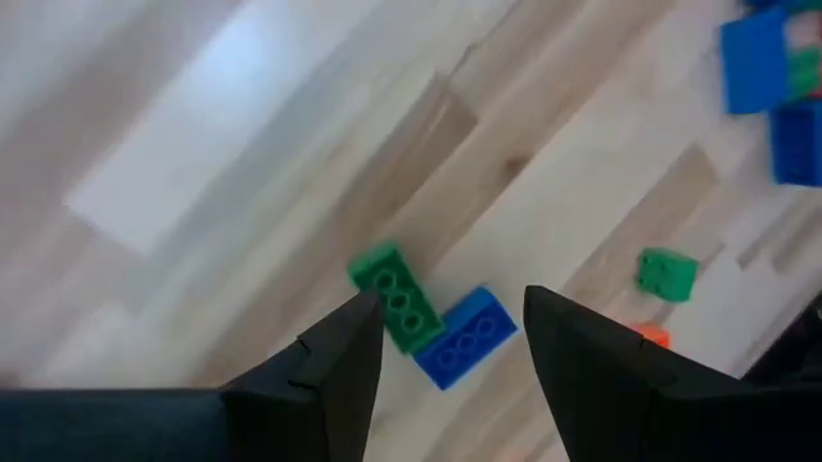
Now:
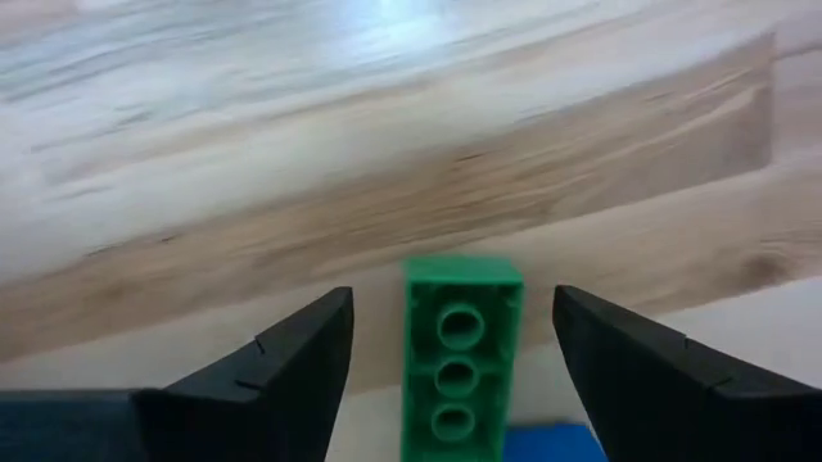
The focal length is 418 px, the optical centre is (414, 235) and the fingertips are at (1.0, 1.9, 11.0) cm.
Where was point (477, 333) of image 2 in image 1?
[393, 281]
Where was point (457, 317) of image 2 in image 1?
[381, 278]
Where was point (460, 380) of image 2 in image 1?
[401, 303]
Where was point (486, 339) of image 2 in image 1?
[400, 279]
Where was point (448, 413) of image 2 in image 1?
[409, 321]
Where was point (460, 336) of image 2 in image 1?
[388, 286]
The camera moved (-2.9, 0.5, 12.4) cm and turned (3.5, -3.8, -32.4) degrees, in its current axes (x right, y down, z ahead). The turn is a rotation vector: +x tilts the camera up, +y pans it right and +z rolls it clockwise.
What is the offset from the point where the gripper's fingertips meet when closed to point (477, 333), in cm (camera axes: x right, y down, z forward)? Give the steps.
Match in image 1: (393, 281)
Lens distortion: small
With the camera's turn undone = (393, 281) rotated by (-3.5, 3.8, 32.4) degrees = (391, 295)
Parallax in x = 391 - 477 = -86 px
Pixels from centre = 391 - 414 = -23 px
Depth = (focal length * move right - pixels from centre * move ahead) / parallax = (418 * (-2.9) - (-23) * 12.4) / (-86) = (-1212.2 - (-285.2)) / (-86) = -927 / (-86) = 10.8 cm
Right of the camera = (x - centre x) * depth / focal length = (477 - 414) * 10.8 / 418 = 1.6 cm
Down from the camera = (y - centre y) * depth / focal length = (333 - 235) * 10.8 / 418 = 2.5 cm
From the fingertips = (right, down, depth) - fingertips = (1.6, 2.5, 10.8) - (1.0, 1.9, 11.0) = (0.6, 0.6, -0.2) cm
Is that point where the fingertips would close? yes
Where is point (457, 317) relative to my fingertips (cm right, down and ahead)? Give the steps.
Match in image 1: (381, 278)
Lens distortion: small
With the camera's turn undone = (381, 278) rotated by (-3.5, 3.8, 32.4) degrees = (382, 286)
Parallax in x = 382 - 457 = -75 px
Pixels from centre = 382 - 414 = -32 px
Depth = (focal length * move right - pixels from centre * move ahead) / parallax = (418 * (-2.9) - (-32) * 12.4) / (-75) = (-1212.2 - (-396.8)) / (-75) = -815.4 / (-75) = 10.9 cm
Right of the camera = (x - centre x) * depth / focal length = (457 - 414) * 10.9 / 418 = 1.1 cm
Down from the camera = (y - centre y) * depth / focal length = (317 - 235) * 10.9 / 418 = 2.1 cm
From the fingertips = (right, down, depth) - fingertips = (1.1, 2.1, 10.9) - (1.0, 1.9, 11.0) = (0.1, 0.2, -0.1) cm
Is that point where the fingertips would close? yes
